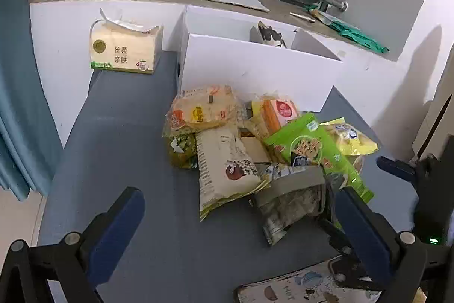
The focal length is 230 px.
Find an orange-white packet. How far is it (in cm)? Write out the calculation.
Location: (204, 111)
Opposite edges: (167, 116), (240, 102)
Size in the image = sqrt((240 - 167)^2 + (116 - 102)^2) = 74 px
Physical size: about 9.0 cm
Distance = focal length * physical size / size in the image = 230 * 9.0 / 74 = 28.0 cm
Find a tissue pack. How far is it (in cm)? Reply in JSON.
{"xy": [125, 47], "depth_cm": 36.1}
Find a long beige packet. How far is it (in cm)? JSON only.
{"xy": [225, 166], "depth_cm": 22.2}
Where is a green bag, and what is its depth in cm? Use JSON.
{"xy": [311, 149], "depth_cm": 27.0}
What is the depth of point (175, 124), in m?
0.251
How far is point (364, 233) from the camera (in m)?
0.073
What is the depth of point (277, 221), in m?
0.214
